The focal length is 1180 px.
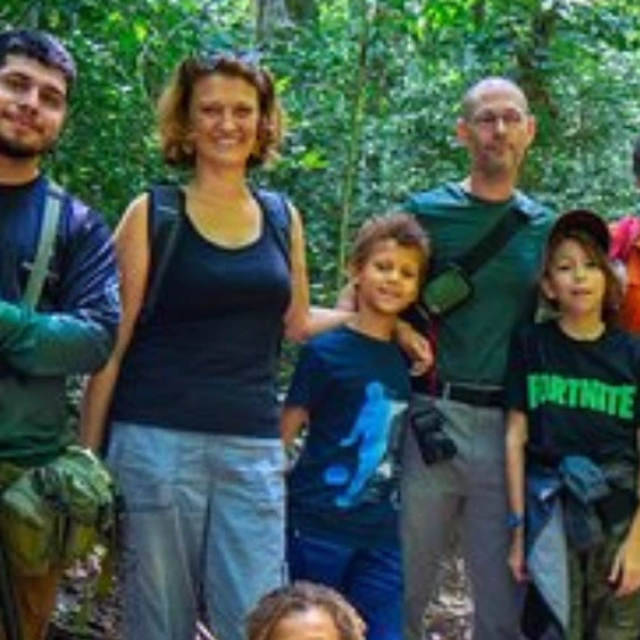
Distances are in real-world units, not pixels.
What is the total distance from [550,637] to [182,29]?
3.97 meters

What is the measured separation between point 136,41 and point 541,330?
9.10 feet

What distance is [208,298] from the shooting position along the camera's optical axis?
353 cm

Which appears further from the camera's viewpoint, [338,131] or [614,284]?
[338,131]

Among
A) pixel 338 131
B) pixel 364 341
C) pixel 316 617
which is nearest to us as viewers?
pixel 316 617

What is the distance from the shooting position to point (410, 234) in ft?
12.9

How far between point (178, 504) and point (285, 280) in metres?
0.75

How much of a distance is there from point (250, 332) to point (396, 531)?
867mm

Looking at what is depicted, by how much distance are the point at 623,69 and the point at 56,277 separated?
1197 centimetres

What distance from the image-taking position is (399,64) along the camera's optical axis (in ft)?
35.6

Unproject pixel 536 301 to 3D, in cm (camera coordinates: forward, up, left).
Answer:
(412, 6, -76)

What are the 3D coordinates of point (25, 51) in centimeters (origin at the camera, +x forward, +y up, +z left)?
(330, 71, 78)

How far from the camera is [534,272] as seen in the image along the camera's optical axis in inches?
163

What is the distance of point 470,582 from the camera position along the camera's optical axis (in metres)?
4.23

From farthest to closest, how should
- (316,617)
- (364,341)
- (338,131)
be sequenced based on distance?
1. (338,131)
2. (364,341)
3. (316,617)

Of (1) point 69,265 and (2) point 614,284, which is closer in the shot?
(1) point 69,265

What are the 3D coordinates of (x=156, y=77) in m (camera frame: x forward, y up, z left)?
(7.29, 1.43, 0.97)

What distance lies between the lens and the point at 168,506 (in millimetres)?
3511

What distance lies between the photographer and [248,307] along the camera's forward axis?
3.58m

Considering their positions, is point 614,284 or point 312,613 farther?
point 614,284

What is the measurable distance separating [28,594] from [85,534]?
345mm

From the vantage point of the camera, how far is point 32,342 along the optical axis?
3.10 metres

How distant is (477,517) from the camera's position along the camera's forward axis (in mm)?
4125
